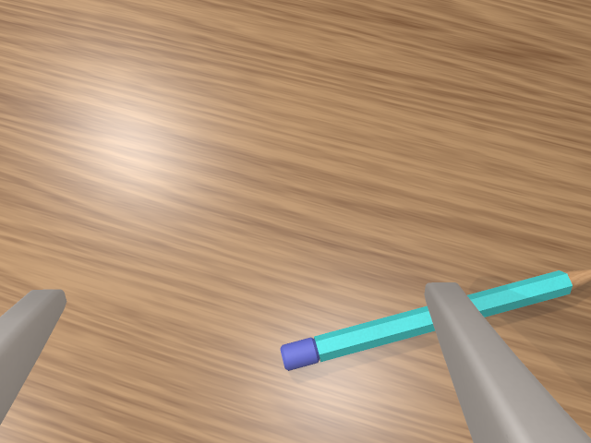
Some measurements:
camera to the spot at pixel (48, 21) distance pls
22.9 cm.
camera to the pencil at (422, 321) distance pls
17.1 cm.
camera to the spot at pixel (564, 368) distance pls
17.3 cm.
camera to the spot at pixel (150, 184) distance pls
20.0 cm.
